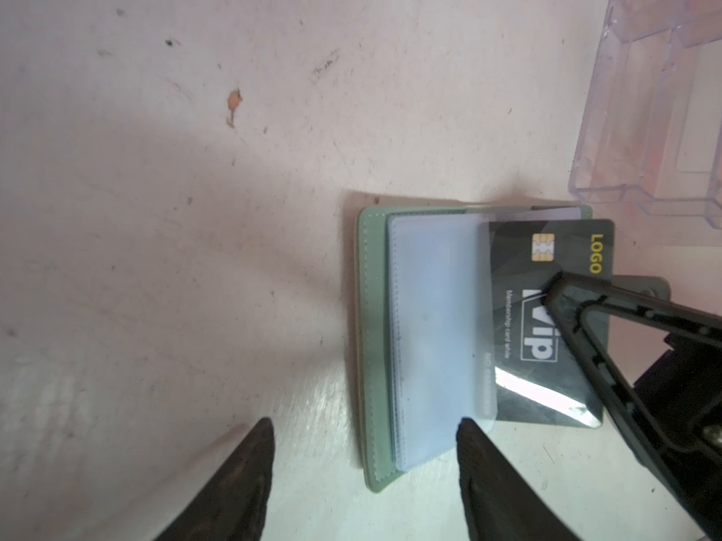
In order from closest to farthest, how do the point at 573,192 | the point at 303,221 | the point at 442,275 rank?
1. the point at 303,221
2. the point at 442,275
3. the point at 573,192

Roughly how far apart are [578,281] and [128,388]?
16.4 cm

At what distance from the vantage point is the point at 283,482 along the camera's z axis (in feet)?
0.368

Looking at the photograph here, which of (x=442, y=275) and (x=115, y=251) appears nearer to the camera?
(x=115, y=251)

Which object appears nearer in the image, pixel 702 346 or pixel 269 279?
pixel 269 279

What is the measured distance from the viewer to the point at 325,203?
108mm

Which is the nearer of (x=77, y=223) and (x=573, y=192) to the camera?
(x=77, y=223)

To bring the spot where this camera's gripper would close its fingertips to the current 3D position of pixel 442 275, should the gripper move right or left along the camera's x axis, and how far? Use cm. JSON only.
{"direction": "right", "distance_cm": 3.4}

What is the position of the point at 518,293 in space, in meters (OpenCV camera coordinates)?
(0.071, 0.009, 0.134)

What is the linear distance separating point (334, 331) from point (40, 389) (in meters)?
0.081

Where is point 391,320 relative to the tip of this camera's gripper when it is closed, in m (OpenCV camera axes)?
(0.012, -0.031, 0.027)

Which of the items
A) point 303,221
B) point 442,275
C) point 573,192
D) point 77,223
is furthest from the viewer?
point 573,192

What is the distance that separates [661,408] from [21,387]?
0.222 meters

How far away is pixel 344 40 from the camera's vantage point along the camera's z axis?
10.6 centimetres

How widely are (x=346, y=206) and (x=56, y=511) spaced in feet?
0.380

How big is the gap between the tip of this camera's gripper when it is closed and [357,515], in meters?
0.057

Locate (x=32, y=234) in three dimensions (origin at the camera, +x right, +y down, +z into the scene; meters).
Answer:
(-0.080, -0.008, 0.075)

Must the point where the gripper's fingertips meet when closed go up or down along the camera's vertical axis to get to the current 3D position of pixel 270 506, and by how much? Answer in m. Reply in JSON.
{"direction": "down", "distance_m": 0.030}

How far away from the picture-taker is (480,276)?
0.134m

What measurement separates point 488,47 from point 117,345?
6.99 inches

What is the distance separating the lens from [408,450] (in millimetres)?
131

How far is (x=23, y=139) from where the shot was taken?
0.073 m

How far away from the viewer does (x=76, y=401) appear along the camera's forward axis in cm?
8.3

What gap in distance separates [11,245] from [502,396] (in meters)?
0.174

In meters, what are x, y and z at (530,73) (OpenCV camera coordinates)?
(0.086, -0.093, 0.150)

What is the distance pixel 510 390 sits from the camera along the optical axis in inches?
5.44

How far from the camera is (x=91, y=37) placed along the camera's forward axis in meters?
0.077
